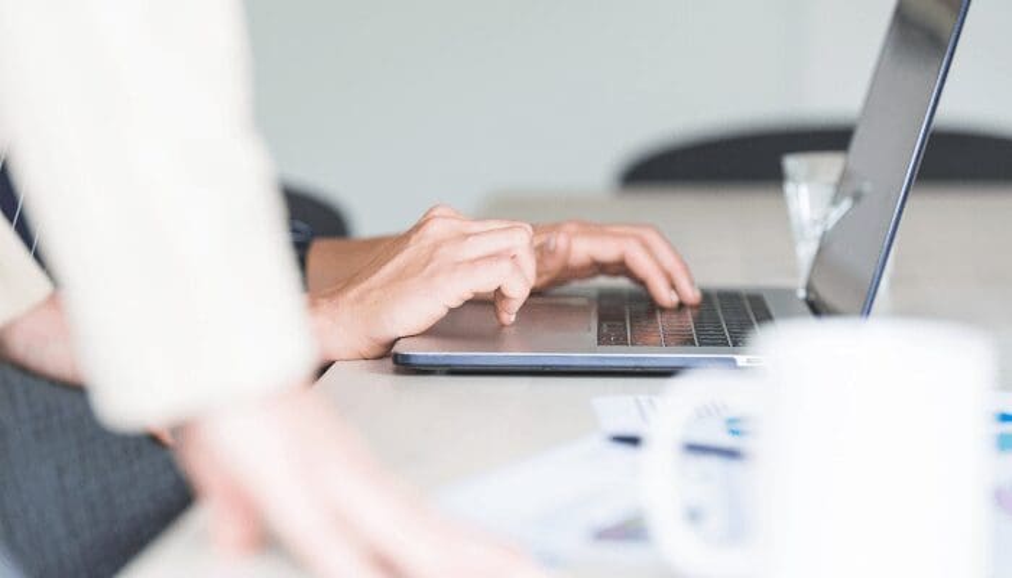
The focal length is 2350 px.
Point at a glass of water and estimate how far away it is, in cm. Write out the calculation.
Position in the image: (810, 200)
Opposite edges: (800, 291), (816, 152)
Span in the image = sqrt((816 - 800)^2 + (291 - 152)^2) = 140 px
True span: about 9.5 cm
Depth = focal length * true span / span in the image = 2350 * 9.5 / 140 = 159.5 cm
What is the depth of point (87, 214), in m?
0.94
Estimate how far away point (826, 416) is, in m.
0.92
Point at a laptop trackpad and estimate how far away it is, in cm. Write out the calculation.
Position in the image: (525, 320)
Opposite edges: (428, 331), (593, 311)
Span in the image = sqrt((593 - 428)^2 + (331 - 311)^2) = 166 px
True span: about 10.0 cm
Depth = focal length * true span / span in the image = 2350 * 10.0 / 166 = 141.6 cm
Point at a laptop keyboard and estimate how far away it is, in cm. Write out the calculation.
Position in the image: (678, 322)
Opposite edges: (597, 321), (771, 318)
Span in the image = sqrt((771 - 597)^2 + (321 - 318)^2) = 174 px
True span: about 10.5 cm
Depth = focal length * true span / span in the image = 2350 * 10.5 / 174 = 141.8 cm
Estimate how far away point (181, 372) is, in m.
0.93
